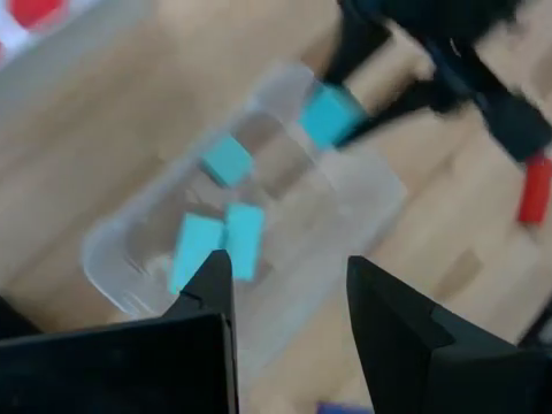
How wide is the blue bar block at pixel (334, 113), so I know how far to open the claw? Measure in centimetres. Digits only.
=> 3.5
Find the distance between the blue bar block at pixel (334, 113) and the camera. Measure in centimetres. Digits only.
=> 23.6
